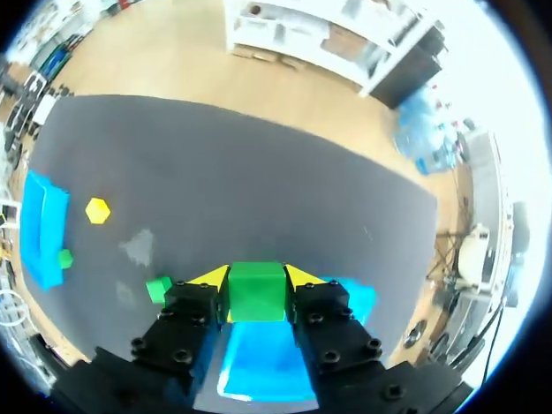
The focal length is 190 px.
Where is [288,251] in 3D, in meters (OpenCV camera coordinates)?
(0.018, 0.063, 0.262)

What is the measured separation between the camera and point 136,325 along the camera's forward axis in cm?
21.1

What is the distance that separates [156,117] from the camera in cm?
24.6

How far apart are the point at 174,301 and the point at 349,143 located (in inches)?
48.17

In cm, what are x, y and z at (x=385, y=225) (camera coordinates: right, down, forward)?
(19.5, 3.4, 29.0)

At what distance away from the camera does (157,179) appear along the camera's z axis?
0.790 feet

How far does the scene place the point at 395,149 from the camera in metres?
1.146

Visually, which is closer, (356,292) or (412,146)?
(356,292)

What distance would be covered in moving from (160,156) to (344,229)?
0.311m

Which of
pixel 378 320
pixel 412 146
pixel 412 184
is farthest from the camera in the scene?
pixel 412 146

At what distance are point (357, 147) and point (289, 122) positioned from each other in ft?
1.537

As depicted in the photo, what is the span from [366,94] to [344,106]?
275mm

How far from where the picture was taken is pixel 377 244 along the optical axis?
11.22 inches

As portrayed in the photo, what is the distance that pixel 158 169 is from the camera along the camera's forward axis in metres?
0.242

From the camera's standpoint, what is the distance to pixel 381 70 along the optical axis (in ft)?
2.781

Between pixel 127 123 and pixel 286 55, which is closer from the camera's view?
pixel 127 123

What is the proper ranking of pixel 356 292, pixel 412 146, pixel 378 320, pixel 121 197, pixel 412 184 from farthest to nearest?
pixel 412 146 → pixel 412 184 → pixel 378 320 → pixel 121 197 → pixel 356 292

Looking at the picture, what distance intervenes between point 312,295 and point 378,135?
138.8 centimetres

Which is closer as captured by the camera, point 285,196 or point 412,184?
point 285,196

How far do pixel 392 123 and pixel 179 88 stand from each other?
5.288ft

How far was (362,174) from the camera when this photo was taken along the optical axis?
291mm

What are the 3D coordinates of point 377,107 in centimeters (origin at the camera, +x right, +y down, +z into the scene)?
(81.5, -77.1, 115.8)

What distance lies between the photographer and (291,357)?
0.790 ft
